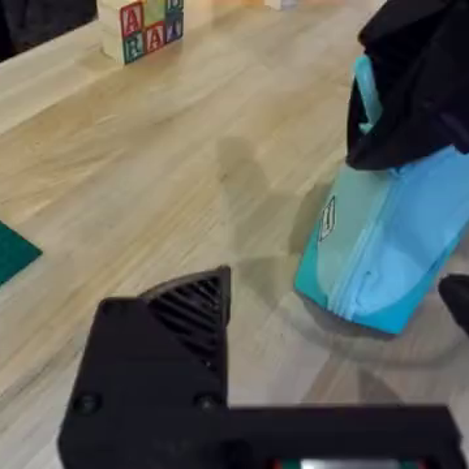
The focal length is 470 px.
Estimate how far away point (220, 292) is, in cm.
16.1
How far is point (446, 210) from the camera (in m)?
0.29
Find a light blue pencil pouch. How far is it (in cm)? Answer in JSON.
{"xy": [395, 215], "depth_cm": 26.4}
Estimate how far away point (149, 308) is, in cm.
14.3
